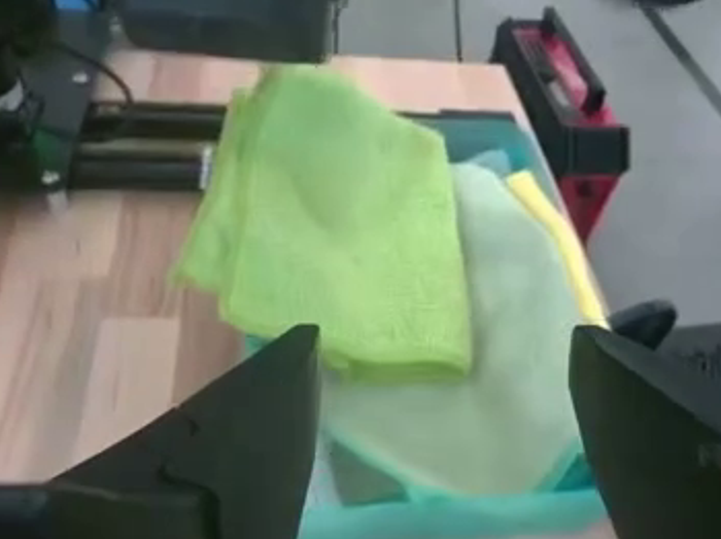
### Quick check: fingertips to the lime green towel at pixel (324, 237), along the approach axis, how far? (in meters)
0.230 m ahead.

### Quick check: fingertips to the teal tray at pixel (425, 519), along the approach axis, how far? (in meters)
0.133 m ahead.

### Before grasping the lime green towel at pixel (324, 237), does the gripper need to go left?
yes

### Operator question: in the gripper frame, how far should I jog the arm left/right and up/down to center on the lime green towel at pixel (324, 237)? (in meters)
It's 0.042 m to the left and 0.068 m down.

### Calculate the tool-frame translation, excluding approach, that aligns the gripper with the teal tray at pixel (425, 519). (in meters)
The sideways and vertical offset from the gripper's axis to the teal tray at pixel (425, 519) is 0.007 m to the right and 0.162 m down.

